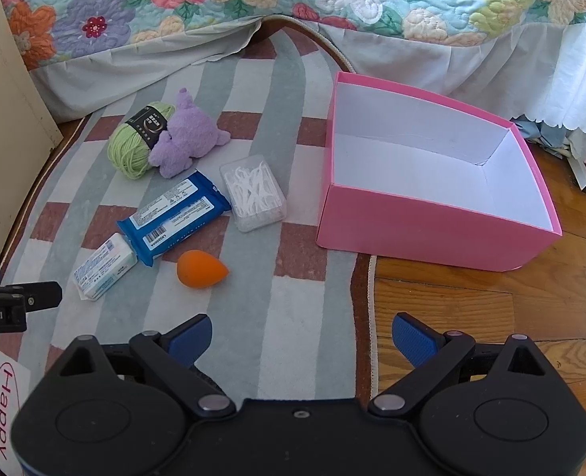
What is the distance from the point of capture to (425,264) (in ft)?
1.086

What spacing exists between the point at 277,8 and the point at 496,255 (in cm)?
47.3

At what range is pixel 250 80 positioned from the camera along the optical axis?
47.4 centimetres

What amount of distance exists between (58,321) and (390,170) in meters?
0.492

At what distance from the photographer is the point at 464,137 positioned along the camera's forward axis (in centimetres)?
38.1

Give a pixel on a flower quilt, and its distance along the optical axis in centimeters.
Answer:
(261, 0), 34.9 centimeters

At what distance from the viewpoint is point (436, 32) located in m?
0.302

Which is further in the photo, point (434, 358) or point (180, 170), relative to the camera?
point (180, 170)

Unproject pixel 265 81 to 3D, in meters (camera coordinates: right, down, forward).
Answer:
(-0.051, -0.279, 0.474)

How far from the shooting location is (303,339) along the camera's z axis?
28.3cm

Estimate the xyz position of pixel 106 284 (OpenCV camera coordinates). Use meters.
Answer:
(-0.216, 0.051, 0.291)

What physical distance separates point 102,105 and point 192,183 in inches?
13.55

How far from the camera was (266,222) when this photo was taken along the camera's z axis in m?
0.337

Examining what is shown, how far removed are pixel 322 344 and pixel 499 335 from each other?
228 millimetres

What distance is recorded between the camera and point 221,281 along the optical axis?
310 millimetres

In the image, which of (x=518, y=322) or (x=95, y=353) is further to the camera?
(x=518, y=322)

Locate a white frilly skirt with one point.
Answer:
[541,64]

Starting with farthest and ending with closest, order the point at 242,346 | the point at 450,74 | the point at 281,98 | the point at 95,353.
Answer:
the point at 281,98 → the point at 450,74 → the point at 242,346 → the point at 95,353

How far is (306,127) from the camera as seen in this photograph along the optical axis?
17.18 inches
